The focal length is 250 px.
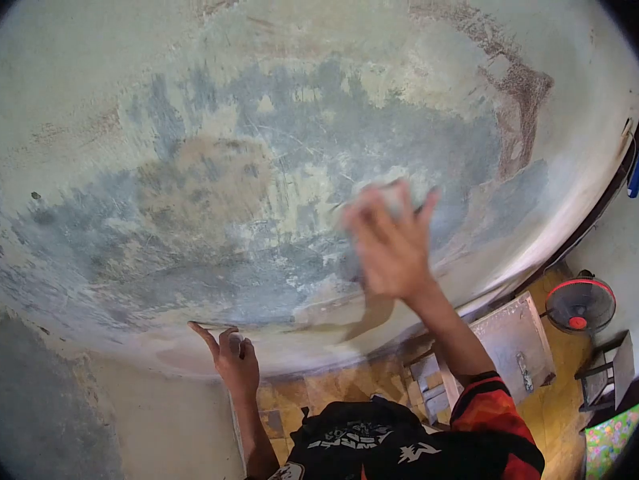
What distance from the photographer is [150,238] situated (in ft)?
0.67

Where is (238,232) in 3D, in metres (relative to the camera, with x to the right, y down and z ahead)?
(-0.080, -0.007, 0.234)

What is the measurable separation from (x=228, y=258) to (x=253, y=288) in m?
0.09

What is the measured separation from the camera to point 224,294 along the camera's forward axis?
1.102 feet

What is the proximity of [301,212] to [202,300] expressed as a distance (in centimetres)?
22.5

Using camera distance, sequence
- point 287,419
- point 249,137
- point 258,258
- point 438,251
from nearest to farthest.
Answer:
1. point 249,137
2. point 258,258
3. point 438,251
4. point 287,419

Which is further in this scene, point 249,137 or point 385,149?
point 385,149

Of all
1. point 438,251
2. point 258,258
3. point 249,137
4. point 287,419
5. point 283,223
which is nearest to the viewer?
point 249,137

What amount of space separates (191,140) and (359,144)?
12.7 cm

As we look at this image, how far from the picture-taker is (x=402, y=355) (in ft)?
4.57

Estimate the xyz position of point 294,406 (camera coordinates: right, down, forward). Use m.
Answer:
(-0.141, 1.032, 1.266)

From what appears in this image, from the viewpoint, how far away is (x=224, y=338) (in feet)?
1.34

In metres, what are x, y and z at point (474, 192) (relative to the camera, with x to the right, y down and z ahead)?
(0.207, -0.062, 0.275)

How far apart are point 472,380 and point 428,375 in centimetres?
102.6

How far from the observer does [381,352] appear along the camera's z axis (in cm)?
140.9

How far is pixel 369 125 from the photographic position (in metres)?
0.17

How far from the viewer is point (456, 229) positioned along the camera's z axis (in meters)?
0.35

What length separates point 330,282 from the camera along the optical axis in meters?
0.38

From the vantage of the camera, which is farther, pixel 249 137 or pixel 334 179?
pixel 334 179

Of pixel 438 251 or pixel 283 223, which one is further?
pixel 438 251

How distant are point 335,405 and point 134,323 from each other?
3.573 ft

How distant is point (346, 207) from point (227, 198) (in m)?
0.11

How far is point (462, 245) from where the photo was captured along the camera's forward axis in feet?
1.33
